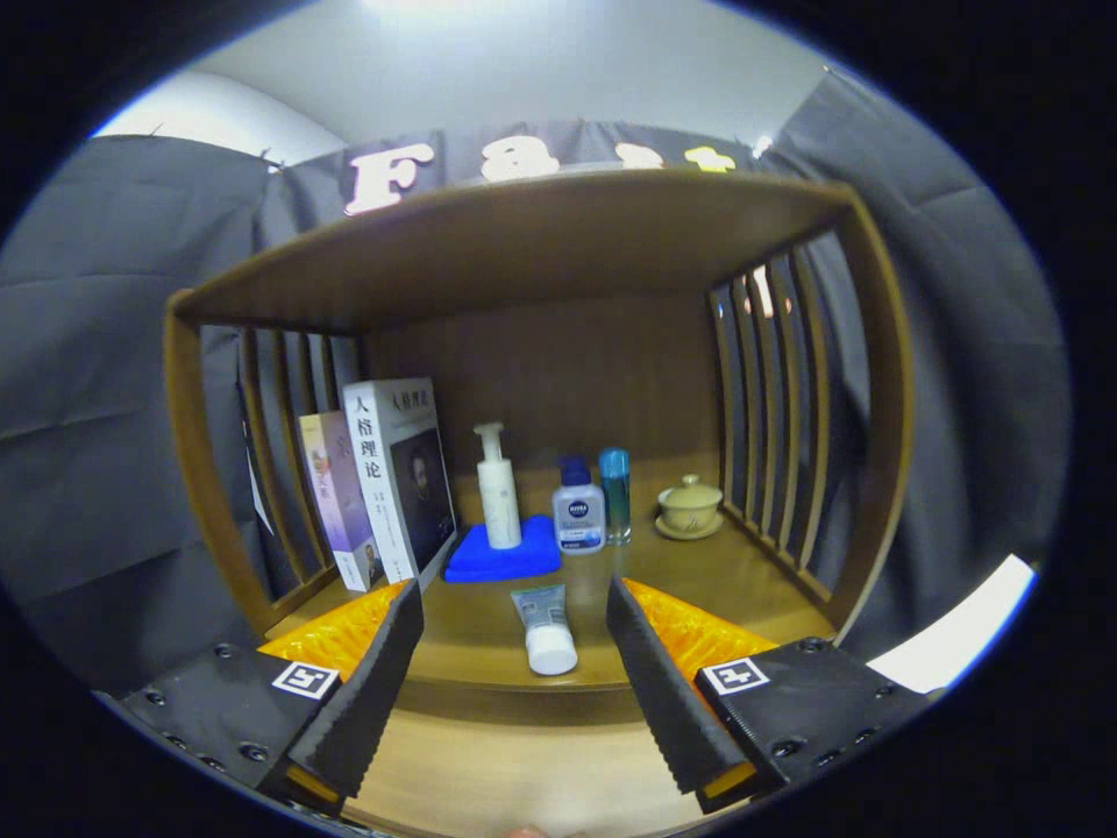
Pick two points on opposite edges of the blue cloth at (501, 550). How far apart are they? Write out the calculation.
True size ≈ 12.7 cm
Edge pixels: (449, 559), (555, 542)
Apparent size = √((555 − 449)² + (559 − 542)²) = 107 px
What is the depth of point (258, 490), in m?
0.730
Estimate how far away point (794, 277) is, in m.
0.239
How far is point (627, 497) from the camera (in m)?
0.442
